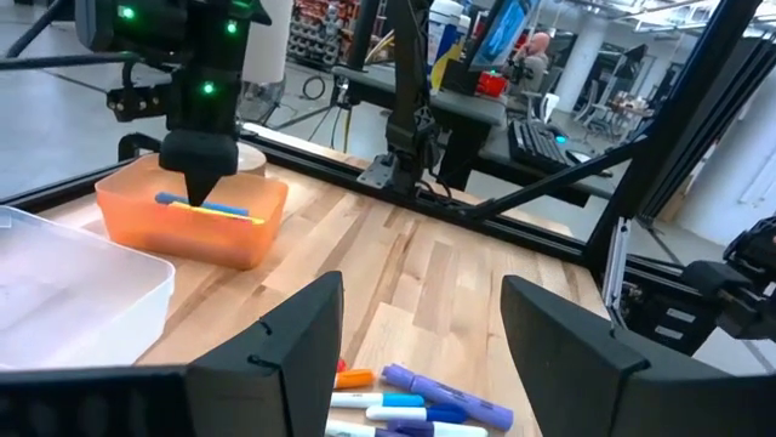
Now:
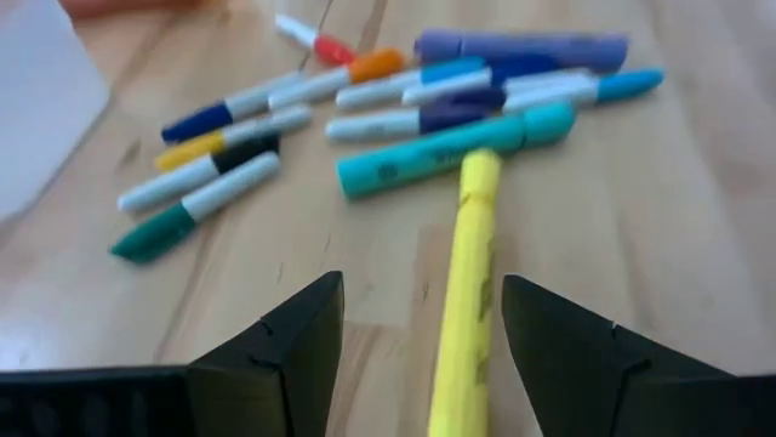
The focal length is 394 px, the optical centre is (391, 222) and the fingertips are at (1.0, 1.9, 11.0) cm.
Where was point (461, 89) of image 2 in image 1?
[405, 419]
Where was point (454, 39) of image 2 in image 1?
[408, 376]
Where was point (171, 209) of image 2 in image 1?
out of view
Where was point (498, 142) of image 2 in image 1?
out of view
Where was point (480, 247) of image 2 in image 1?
out of view
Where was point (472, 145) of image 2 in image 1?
out of view
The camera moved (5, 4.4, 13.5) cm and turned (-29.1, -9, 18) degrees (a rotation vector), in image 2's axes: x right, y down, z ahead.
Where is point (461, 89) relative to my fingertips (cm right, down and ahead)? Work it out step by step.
Match in image 1: (405, 419)
Lens distortion: small
Corrected for the turn = (405, 419) rotated by (29.1, 9, -18) degrees = (489, 187)
Disparity in y = 187 - 89 = 98 px
Pixels from centre = 187 - 222 = -35 px
Depth = (focal length * move down - pixels from centre * move ahead) / disparity = (394 * 4.4 - (-35) * 13.5) / 98 = (1733.6 - (-472.5)) / 98 = 2206.1 / 98 = 22.5 cm
Right of the camera = (x - centre x) * depth / focal length = (461 - 391) * 22.5 / 394 = 4.0 cm
Down from the camera = (y - centre y) * depth / focal length = (89 - 222) * 22.5 / 394 = -7.6 cm
Offset = (right, down, depth) - fingertips = (4.0, -7.6, 22.5) - (1.0, 1.9, 11.0) = (3.0, -9.5, 11.5) cm
Is that point where the fingertips would close? no
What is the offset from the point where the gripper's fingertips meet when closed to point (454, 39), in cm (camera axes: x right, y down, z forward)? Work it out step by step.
Match in image 1: (408, 376)
Lens distortion: small
Corrected for the turn = (408, 376) rotated by (29.1, 9, -18) degrees = (483, 150)
Disparity in y = 150 - 39 = 111 px
Pixels from centre = 150 - 222 = -72 px
Depth = (focal length * move down - pixels from centre * move ahead) / disparity = (394 * 4.4 - (-72) * 13.5) / 111 = (1733.6 - (-972)) / 111 = 2705.6 / 111 = 24.4 cm
Right of the camera = (x - centre x) * depth / focal length = (454 - 391) * 24.4 / 394 = 3.9 cm
Down from the camera = (y - centre y) * depth / focal length = (39 - 222) * 24.4 / 394 = -11.3 cm
Offset = (right, down, depth) - fingertips = (3.9, -11.3, 24.4) - (1.0, 1.9, 11.0) = (2.9, -13.2, 13.4) cm
Is that point where the fingertips would close? no
